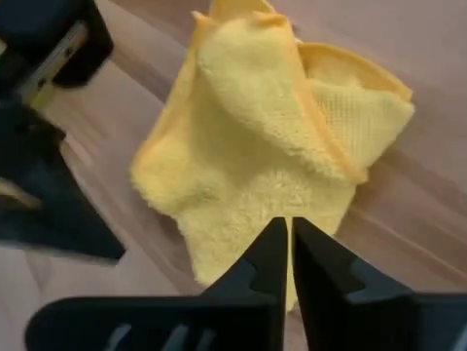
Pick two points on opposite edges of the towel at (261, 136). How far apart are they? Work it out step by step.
Physical size ~ 13.9 cm
Edges: (192, 261), (314, 43)
Size in pixels = sqrt((314 - 192)**2 + (261 - 43)**2) = 250 px
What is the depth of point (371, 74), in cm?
15.0
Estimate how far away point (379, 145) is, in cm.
14.7
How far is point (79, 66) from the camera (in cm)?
15.6
